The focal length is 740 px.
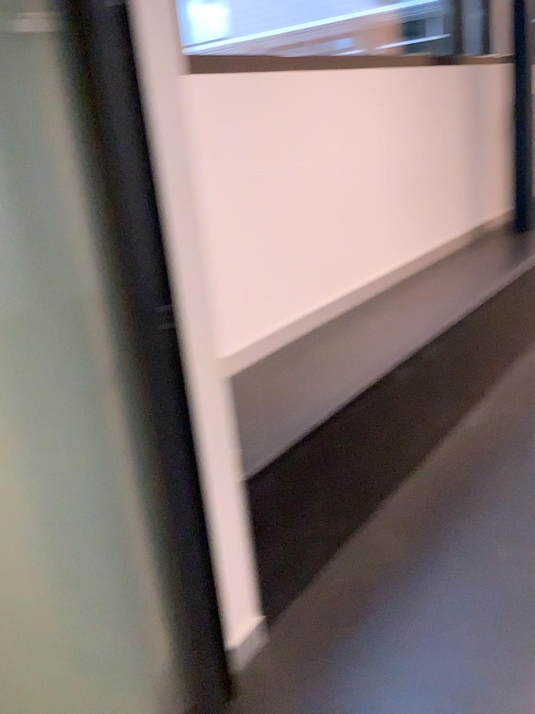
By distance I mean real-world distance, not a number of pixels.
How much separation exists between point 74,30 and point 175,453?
3.09 ft

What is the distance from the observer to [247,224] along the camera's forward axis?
2.97m

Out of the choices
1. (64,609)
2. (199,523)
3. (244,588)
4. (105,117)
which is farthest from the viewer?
(244,588)

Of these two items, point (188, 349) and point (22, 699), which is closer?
point (22, 699)

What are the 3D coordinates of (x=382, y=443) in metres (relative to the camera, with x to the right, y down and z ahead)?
(0.45, 0.33, 2.88)

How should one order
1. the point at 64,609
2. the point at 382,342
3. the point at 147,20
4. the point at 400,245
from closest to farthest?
the point at 64,609 < the point at 147,20 < the point at 382,342 < the point at 400,245

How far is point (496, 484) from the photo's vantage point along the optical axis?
8.95 feet

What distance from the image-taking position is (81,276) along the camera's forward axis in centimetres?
141

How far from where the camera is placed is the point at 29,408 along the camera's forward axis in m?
1.40

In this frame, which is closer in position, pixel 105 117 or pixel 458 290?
pixel 105 117

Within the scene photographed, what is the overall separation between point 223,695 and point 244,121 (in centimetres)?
206

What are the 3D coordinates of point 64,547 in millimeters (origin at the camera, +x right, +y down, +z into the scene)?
(-418, 391, 1500)

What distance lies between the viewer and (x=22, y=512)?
55.2 inches

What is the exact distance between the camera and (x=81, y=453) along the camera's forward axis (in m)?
1.52

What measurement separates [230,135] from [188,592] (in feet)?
5.81

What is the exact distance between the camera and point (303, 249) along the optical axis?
336 centimetres

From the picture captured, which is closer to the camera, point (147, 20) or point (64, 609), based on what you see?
point (64, 609)

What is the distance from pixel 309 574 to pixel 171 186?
1.34 m

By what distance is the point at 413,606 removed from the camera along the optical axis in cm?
213

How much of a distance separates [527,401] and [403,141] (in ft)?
5.39

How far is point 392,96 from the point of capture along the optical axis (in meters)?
4.00

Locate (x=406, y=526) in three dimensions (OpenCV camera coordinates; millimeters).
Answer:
(477, 580, 2537)

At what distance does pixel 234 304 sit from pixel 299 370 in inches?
17.0
